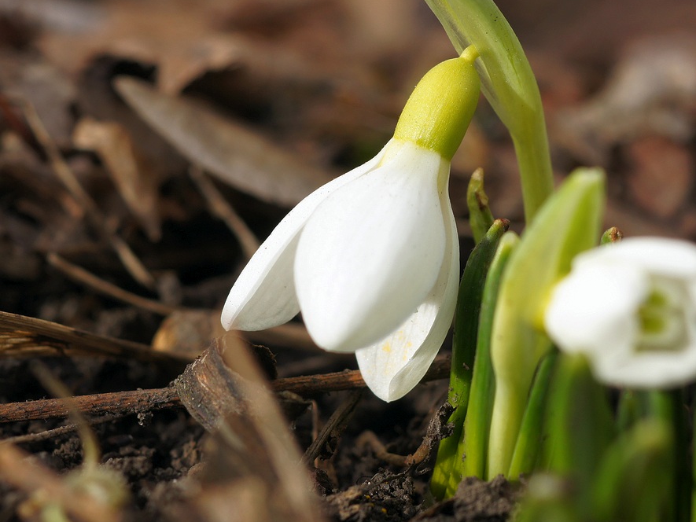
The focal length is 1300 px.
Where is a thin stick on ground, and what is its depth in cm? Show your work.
Pixel: (167, 310)
Endpoints: (46, 261), (314, 347)
Apparent size = √((314 − 46)² + (347 − 261)²) = 281 px
Real size ≈ 3.1 cm
Depth = focal length × real size ÷ apparent size = 1300 × 3.1 ÷ 281 = 14.3 cm
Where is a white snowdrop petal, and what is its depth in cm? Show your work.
Pixel: (372, 249)
Endpoints: (321, 346), (426, 149)
Apparent size = √((426 − 321)² + (346 − 149)²) = 223 px
Real size ≈ 1.8 cm
Depth = focal length × real size ÷ apparent size = 1300 × 1.8 ÷ 223 = 10.5 cm
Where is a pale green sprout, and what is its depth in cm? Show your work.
Pixel: (532, 295)
Endpoints: (490, 477), (577, 171)
Apparent size = √((577 − 490)² + (477 − 171)²) = 318 px
Real size ≈ 2.4 cm
Depth = focal length × real size ÷ apparent size = 1300 × 2.4 ÷ 318 = 9.8 cm
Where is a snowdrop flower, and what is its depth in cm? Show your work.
Pixel: (374, 246)
Endpoints: (321, 345), (473, 50)
Apparent size = √((473 − 321)² + (345 − 50)²) = 332 px
Real size ≈ 2.8 cm
Depth = focal length × real size ÷ apparent size = 1300 × 2.8 ÷ 332 = 11.0 cm
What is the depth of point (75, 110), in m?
0.173
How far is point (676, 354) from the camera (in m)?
0.092
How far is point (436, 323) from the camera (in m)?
0.113
